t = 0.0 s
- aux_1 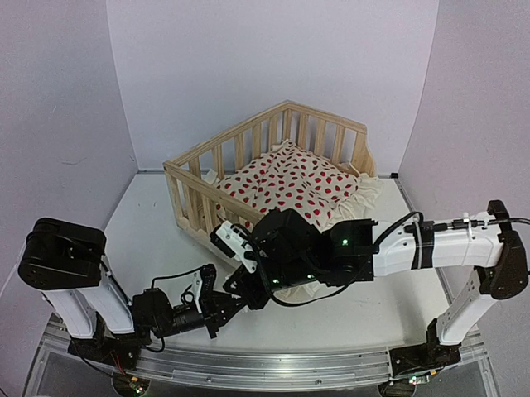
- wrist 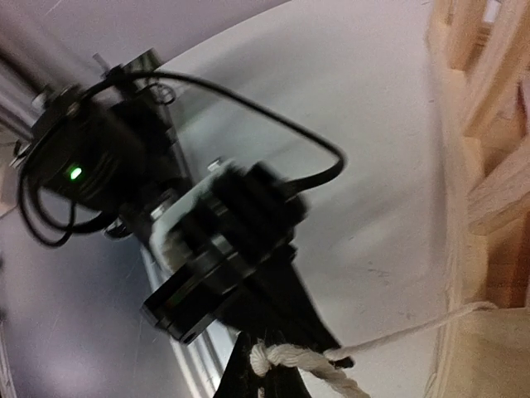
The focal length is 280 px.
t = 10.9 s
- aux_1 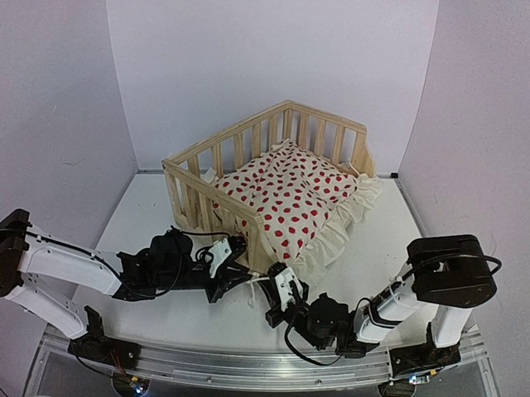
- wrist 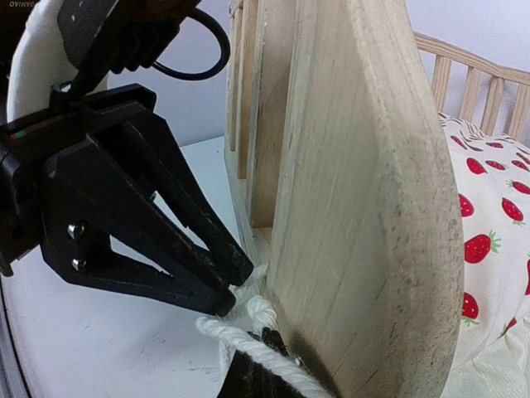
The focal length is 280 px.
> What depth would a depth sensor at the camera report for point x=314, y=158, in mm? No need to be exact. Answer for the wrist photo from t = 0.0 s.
329
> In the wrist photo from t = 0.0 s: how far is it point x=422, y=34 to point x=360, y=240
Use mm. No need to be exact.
356
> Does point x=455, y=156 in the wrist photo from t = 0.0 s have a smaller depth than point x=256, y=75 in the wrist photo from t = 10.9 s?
No.
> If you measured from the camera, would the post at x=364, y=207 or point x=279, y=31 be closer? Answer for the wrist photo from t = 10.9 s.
post at x=364, y=207
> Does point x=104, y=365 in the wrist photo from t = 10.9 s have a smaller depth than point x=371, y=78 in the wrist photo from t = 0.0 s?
Yes.
